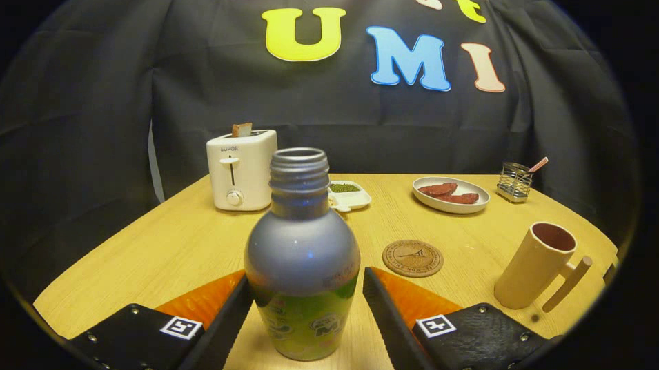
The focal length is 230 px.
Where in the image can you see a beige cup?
(534, 265)

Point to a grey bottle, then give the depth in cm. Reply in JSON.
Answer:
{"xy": [301, 258], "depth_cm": 9.5}

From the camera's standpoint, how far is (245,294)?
0.12 meters

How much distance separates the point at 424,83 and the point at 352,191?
0.58 meters

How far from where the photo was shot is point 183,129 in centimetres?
70.1

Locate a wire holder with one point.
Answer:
(514, 181)

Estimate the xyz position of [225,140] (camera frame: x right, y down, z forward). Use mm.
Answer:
(-191, -94, 380)

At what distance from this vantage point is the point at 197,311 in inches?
3.13

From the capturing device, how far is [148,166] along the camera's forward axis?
0.70 meters

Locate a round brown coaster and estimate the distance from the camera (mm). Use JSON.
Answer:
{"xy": [412, 258], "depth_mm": 277}

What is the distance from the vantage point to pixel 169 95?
2.112 feet

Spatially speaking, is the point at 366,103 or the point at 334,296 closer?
the point at 334,296

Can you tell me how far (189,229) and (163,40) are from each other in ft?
3.10

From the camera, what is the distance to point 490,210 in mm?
411

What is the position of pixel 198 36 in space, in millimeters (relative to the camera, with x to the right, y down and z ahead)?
(-496, -679, 581)

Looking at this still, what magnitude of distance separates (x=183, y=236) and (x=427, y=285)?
38.0 cm

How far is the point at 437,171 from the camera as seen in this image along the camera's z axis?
2.662 feet

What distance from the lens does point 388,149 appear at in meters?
0.77

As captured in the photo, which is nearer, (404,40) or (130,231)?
(130,231)

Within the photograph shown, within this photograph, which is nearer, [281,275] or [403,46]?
[281,275]

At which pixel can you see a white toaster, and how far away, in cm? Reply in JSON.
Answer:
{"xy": [241, 169], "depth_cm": 38.7}

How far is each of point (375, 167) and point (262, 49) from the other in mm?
635

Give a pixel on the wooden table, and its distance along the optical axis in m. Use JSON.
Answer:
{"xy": [172, 251], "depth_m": 0.274}
